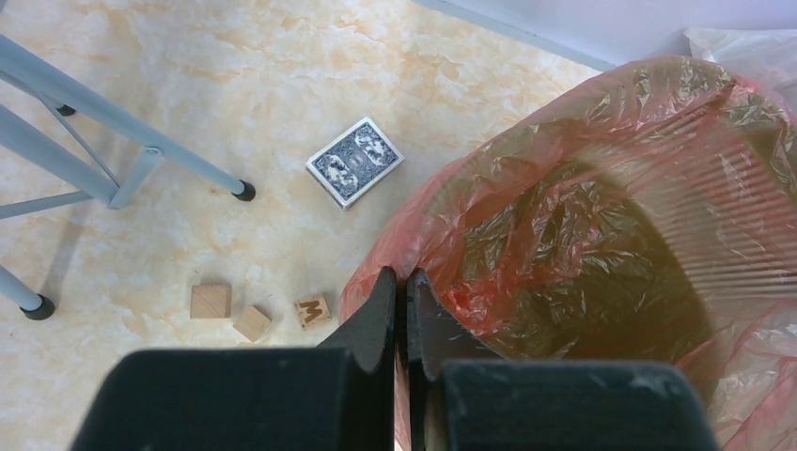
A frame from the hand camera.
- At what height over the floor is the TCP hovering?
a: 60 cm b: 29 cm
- b: 29 cm
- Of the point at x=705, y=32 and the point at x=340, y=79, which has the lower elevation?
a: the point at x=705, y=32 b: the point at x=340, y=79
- b: the point at x=340, y=79
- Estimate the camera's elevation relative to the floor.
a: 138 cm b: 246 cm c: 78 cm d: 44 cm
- d: 44 cm
